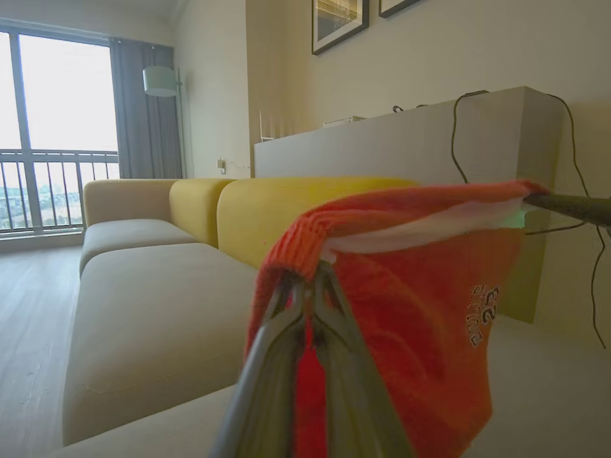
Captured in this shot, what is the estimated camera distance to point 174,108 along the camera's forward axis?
3283 millimetres

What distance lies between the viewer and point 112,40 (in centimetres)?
295.5

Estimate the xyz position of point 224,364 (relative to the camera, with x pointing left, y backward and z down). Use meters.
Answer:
(0.164, -0.630, 0.271)

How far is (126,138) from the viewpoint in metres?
3.116

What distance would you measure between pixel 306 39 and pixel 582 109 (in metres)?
1.419

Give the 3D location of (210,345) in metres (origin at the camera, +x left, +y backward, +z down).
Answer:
(0.195, -0.641, 0.239)

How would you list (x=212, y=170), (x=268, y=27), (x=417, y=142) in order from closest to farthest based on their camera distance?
(x=417, y=142), (x=268, y=27), (x=212, y=170)

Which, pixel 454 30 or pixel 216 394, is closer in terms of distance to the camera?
pixel 216 394

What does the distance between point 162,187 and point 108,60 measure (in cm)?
173.2

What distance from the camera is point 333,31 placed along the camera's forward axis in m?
1.505

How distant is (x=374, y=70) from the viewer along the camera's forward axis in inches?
52.70

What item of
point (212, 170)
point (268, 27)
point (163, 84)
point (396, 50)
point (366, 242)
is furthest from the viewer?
point (163, 84)

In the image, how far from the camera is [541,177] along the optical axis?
77.7 centimetres

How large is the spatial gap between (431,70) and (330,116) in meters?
0.604

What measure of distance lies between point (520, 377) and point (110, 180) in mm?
2727

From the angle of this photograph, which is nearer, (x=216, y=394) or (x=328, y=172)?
(x=216, y=394)

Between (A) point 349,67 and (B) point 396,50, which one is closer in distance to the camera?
(B) point 396,50

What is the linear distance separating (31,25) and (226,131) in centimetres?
231.1

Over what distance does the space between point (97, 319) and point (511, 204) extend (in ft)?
2.853

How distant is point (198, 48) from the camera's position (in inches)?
100.83

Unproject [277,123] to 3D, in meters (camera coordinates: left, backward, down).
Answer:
(0.179, -1.959, -0.670)

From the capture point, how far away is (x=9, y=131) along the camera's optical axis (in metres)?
2.707

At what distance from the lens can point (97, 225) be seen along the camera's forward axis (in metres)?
2.144
